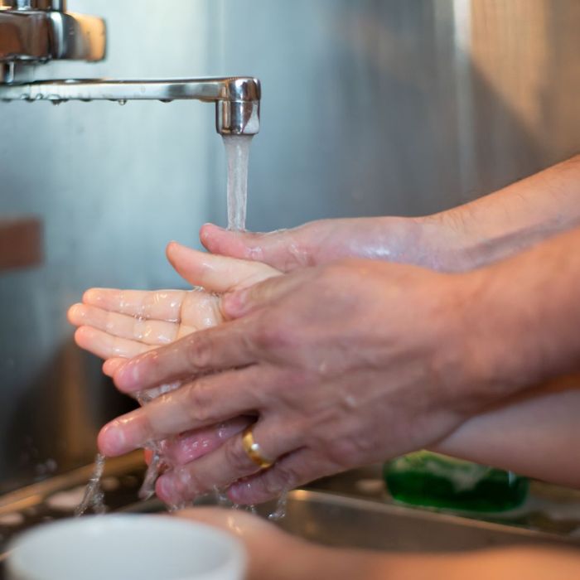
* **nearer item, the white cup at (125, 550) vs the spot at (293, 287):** white cup at (125, 550)
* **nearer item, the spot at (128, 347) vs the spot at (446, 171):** spot at (128, 347)
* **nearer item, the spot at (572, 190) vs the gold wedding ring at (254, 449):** gold wedding ring at (254, 449)
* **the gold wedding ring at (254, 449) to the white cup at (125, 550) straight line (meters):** 0.17
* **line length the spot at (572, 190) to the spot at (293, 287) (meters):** 0.23
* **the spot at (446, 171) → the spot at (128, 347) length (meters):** 0.27
